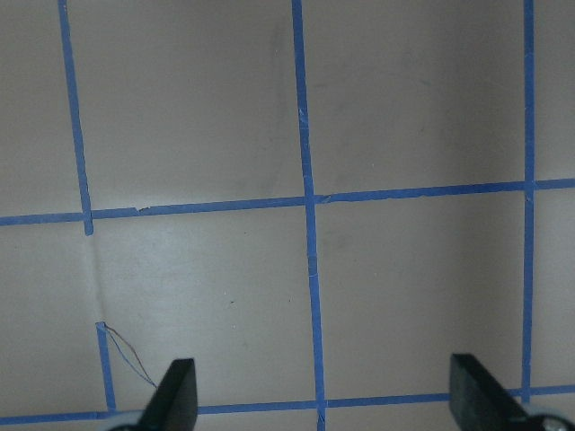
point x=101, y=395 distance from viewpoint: 19 inches
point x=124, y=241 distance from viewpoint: 18 inches
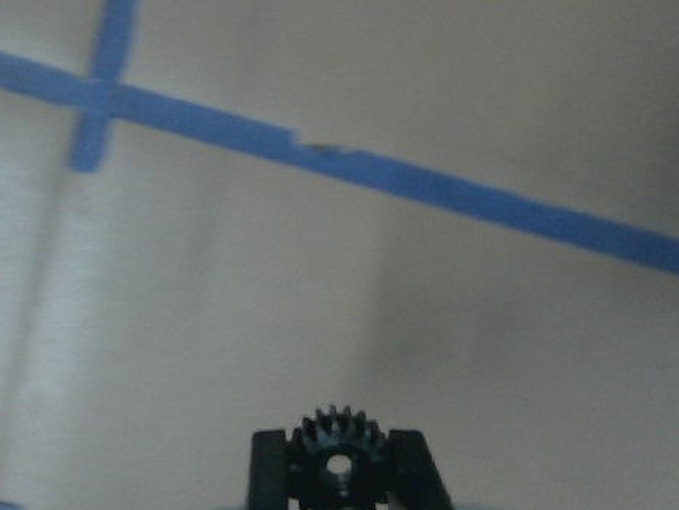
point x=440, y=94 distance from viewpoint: 8 inches
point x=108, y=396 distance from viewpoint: 8 inches
